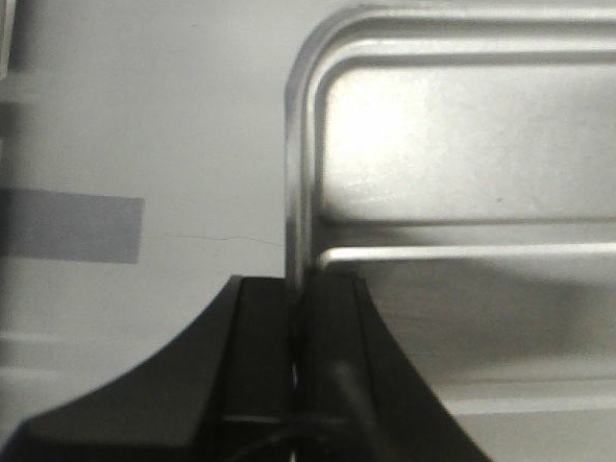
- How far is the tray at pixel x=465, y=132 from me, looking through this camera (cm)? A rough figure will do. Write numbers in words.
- Fourteen centimetres
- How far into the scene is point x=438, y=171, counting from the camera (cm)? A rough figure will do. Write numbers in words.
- Fourteen centimetres
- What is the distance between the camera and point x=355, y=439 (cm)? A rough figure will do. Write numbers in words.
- Seven centimetres
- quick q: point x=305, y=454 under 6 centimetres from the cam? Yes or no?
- No
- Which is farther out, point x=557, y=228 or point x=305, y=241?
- Point x=557, y=228
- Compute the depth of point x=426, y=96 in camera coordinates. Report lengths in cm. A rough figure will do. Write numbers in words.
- Thirteen centimetres
